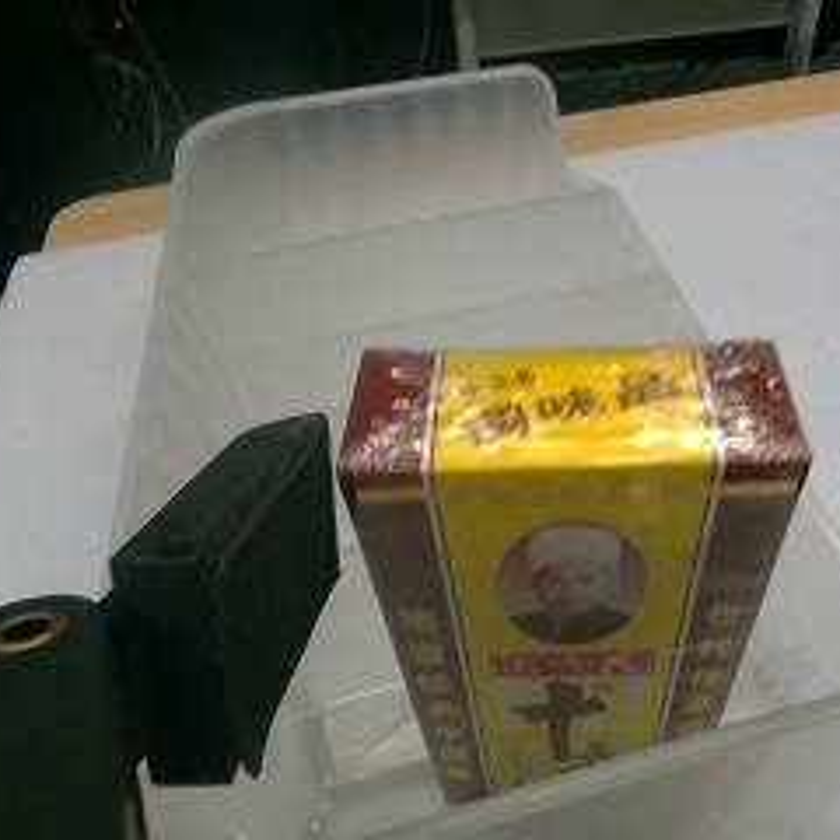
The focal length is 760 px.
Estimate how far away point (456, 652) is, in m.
0.12
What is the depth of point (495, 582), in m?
0.11
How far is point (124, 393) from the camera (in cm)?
29.5
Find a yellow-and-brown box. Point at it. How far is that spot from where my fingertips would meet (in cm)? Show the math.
Where the fingertips would meet: pixel (583, 470), depth ~ 11.4 cm
Yellow-and-brown box: pixel (572, 481), depth ~ 9.4 cm
Ahead = object depth - fingertip depth = 9.4 - 11.4 = -2.0 cm
Right of the fingertips ~ -0.3 cm
Down from the fingertips ~ 0.0 cm
Total distance = sqrt(ahead**2 + right**2 + down**2) = sqrt((-2.0)**2 + (-0.3)**2 + 0.0**2) = 2.0 cm
